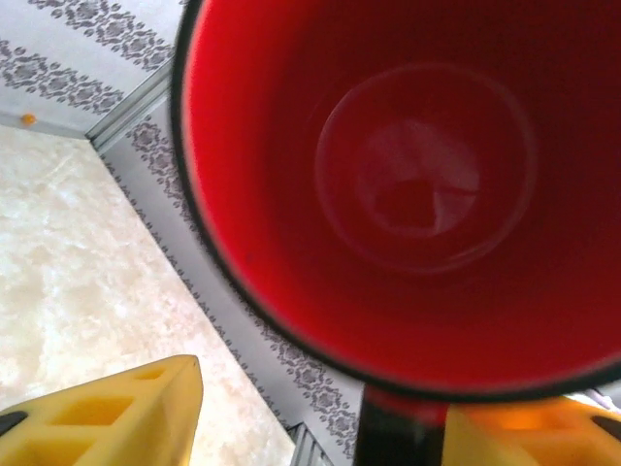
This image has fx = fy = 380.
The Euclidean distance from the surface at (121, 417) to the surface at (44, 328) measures 45.0 cm.
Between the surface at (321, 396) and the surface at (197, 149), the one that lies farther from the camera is the surface at (321, 396).
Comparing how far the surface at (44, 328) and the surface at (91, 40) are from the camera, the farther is the surface at (91, 40).
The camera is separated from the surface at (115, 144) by 80.0 cm.
